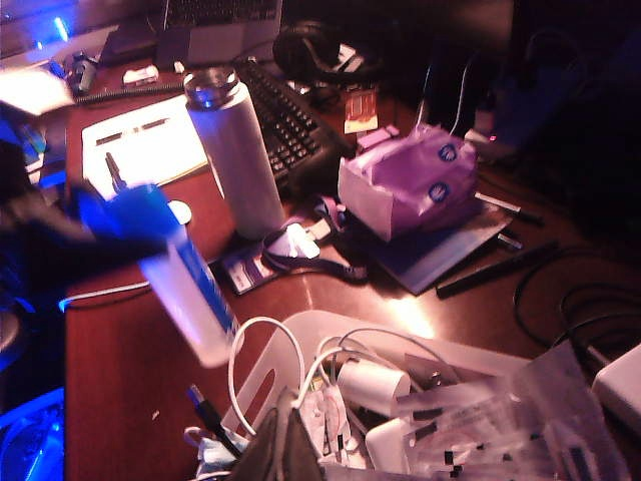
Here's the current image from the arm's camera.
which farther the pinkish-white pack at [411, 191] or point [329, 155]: point [329, 155]
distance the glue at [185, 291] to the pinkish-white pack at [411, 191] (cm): 26.5
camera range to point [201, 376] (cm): 43.4
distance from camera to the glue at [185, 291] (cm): 32.0
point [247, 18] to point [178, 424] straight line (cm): 90.1
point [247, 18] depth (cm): 102.0
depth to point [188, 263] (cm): 31.4
